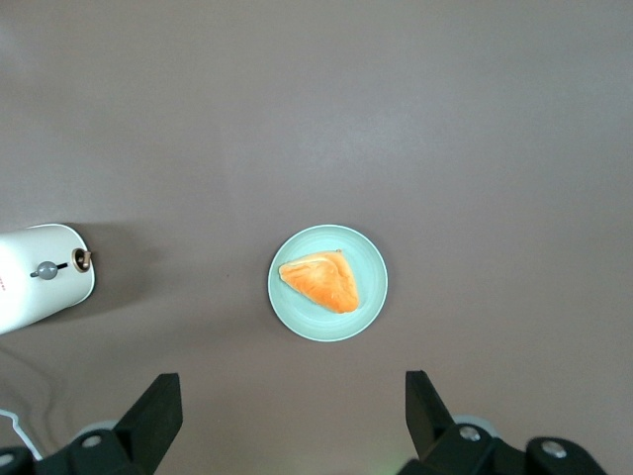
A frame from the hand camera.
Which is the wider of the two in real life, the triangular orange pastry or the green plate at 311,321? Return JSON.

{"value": "green plate"}

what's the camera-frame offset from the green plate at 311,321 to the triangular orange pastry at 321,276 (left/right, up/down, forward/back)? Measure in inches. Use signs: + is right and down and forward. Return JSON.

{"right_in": 0.7, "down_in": -3.1, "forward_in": -1.5}

